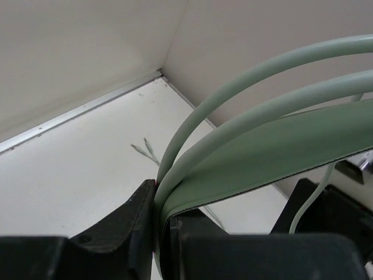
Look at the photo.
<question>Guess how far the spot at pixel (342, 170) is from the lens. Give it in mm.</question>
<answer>285 mm</answer>
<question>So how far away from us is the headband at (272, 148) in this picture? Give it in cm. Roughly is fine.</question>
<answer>10 cm</answer>
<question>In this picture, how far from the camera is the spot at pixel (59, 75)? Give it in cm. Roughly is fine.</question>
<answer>62 cm</answer>
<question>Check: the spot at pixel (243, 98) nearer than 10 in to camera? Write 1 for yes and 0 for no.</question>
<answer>0</answer>
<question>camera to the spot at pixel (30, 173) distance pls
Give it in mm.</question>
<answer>593 mm</answer>
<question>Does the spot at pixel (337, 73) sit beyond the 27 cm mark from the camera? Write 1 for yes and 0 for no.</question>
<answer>1</answer>
